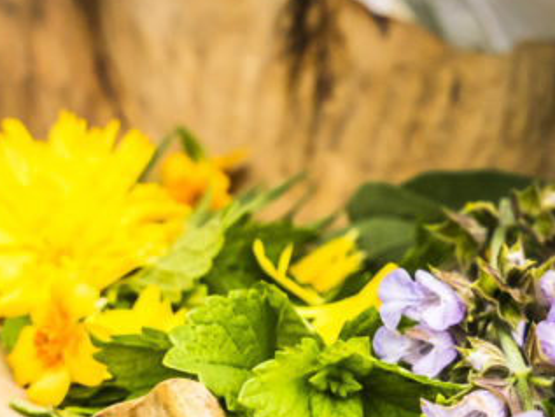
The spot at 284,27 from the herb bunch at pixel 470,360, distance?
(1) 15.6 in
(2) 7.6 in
2
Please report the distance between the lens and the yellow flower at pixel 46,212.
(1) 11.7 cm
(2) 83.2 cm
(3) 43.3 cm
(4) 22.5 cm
3
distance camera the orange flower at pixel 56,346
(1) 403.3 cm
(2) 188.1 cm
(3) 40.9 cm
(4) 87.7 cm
3
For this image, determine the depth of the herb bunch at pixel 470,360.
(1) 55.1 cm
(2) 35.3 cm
2
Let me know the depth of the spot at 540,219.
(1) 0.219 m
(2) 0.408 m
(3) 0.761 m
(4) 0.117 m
2
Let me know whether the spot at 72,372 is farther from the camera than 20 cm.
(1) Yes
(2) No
1
